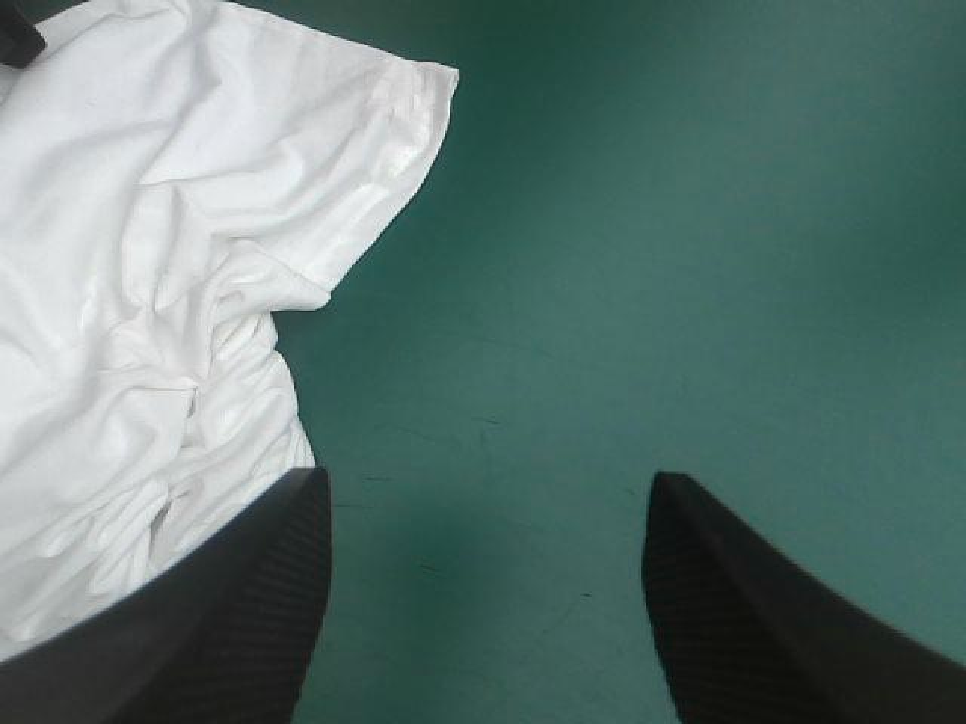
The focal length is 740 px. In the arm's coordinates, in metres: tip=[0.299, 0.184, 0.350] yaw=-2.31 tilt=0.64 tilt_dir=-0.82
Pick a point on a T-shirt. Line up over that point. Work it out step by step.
T-shirt: pixel (151, 302)
Going straight down, the gripper lands at: (447, 532)
Offset right in the image ≈ -0.145 m
Offset up in the image ≈ 0.104 m
Image right, in the arm's axes = (cos(yaw), sin(yaw)) = (cos(-2.31), sin(-2.31)) = (-0.674, -0.739)
Image up, in the arm's axes = (-sin(yaw), cos(yaw)) = (0.739, -0.674)
Move = offset right * image right + offset up * image up = -0.145 * (-0.674, -0.739) + 0.104 * (0.739, -0.674) = (0.175, 0.037) m
Goal = tip + move = (0.299, 0.184) + (0.175, 0.037) = (0.474, 0.221) m
Length of the move = sqrt(0.175^2 + 0.037^2) = 0.179 m
Lined up before the move (within 0.02 m)? 0.179 >= 0.02, so no
